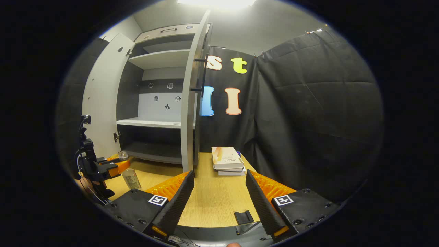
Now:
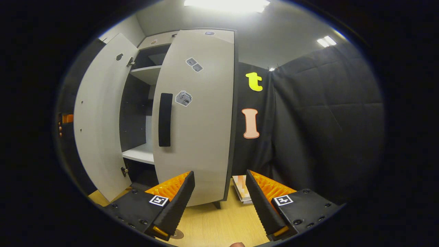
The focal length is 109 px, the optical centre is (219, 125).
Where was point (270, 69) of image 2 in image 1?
[256, 55]
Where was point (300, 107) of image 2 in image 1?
[280, 86]
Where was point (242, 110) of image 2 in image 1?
[225, 89]
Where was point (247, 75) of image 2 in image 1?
[232, 60]
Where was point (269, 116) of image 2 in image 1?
[252, 96]
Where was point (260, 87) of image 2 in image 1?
[245, 70]
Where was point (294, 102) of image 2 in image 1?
[275, 82]
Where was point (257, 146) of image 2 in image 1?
[240, 123]
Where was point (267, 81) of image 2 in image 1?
[252, 65]
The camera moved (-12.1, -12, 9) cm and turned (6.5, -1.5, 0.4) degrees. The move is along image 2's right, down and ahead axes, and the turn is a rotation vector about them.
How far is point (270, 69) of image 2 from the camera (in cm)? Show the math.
Match in image 1: (256, 55)
Lens distortion: too large to triangulate
Estimated depth ≈ 106.6 cm
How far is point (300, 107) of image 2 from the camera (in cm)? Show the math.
Match in image 1: (280, 86)
Lens distortion: too large to triangulate
Estimated depth ≈ 68.8 cm
